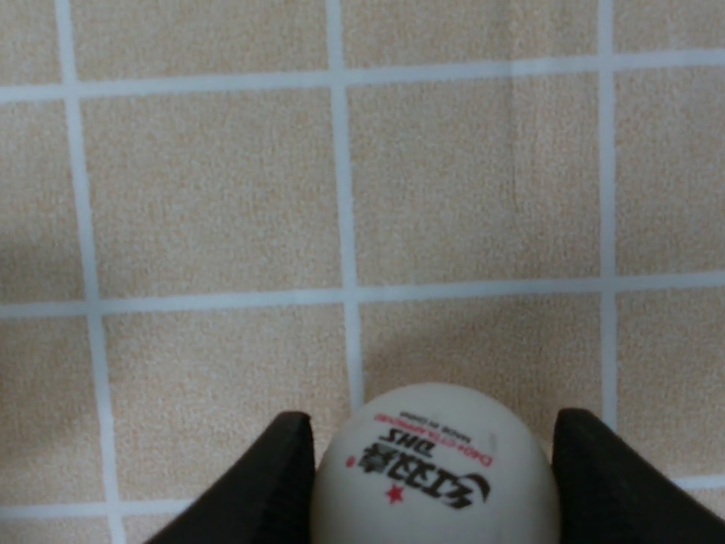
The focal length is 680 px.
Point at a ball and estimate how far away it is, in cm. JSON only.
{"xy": [433, 477], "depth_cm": 9.2}
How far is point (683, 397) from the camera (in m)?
0.129
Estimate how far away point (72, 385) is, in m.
0.129
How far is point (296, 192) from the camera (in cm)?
12.5
